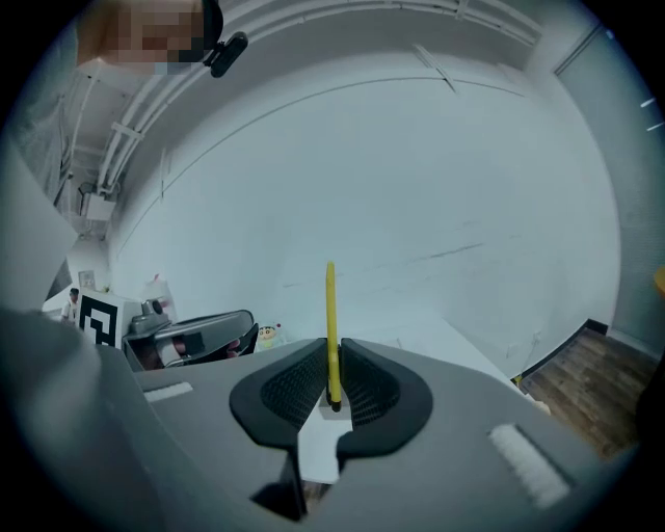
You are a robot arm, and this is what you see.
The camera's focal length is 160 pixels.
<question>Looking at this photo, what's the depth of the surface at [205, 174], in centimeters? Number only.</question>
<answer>87.0</answer>
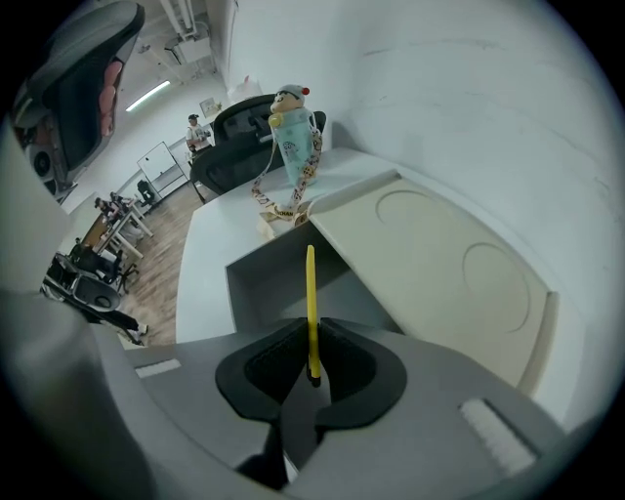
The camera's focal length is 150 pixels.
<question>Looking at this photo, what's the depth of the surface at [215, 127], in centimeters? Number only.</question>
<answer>34.7</answer>
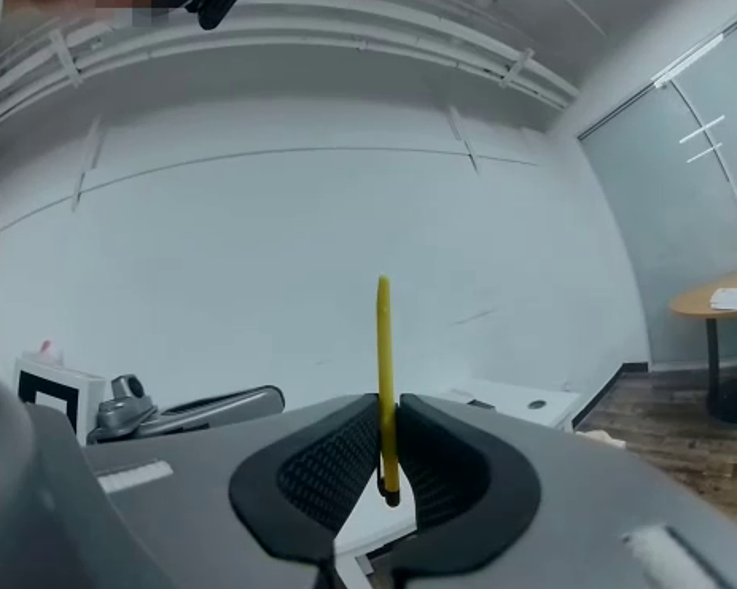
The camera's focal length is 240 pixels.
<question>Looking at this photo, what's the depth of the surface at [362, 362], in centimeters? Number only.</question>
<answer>105.7</answer>
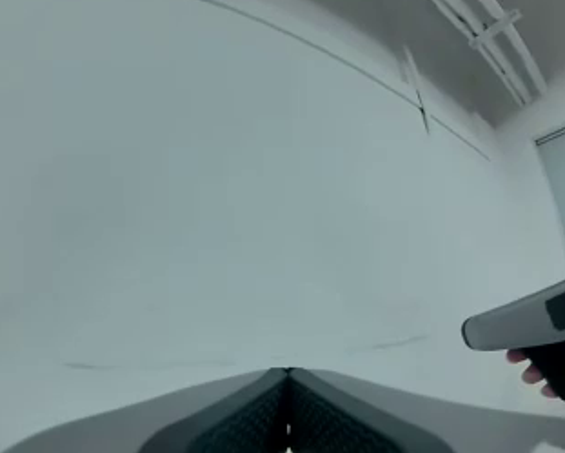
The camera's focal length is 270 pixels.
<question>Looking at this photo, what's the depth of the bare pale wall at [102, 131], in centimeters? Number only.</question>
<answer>53.8</answer>
